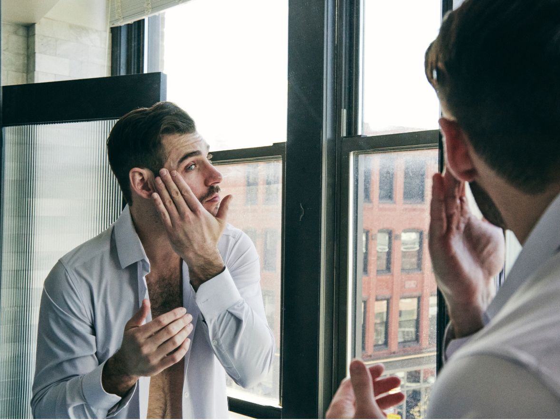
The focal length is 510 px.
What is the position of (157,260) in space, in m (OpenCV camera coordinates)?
(-0.34, 0.14, 1.43)

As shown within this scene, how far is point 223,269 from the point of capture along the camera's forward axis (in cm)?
132

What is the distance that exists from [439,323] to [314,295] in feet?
1.26

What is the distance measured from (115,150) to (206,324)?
0.57 meters

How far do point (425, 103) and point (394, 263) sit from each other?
0.42 metres

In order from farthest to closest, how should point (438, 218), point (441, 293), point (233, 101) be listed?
point (233, 101) > point (441, 293) > point (438, 218)

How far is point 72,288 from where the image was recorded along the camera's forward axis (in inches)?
55.1

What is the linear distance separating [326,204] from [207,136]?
567 millimetres

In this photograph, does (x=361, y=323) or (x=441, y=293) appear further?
(x=361, y=323)

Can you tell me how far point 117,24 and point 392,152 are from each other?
4.48 feet

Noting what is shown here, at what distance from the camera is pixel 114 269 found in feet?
4.68

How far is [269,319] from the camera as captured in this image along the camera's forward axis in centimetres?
159

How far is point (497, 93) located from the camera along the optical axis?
582 mm

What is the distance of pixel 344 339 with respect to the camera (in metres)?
1.39

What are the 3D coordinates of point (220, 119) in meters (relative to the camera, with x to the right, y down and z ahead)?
(-0.20, -0.31, 1.73)

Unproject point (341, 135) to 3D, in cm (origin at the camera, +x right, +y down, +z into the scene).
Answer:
(17, -21, 140)

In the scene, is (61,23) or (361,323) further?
(61,23)

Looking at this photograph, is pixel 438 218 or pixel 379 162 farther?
pixel 379 162

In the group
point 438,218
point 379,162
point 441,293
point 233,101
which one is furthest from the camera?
point 233,101

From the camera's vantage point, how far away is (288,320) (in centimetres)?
144

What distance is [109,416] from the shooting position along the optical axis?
1.34m

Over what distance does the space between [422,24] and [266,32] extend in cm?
54

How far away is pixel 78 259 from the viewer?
4.76ft
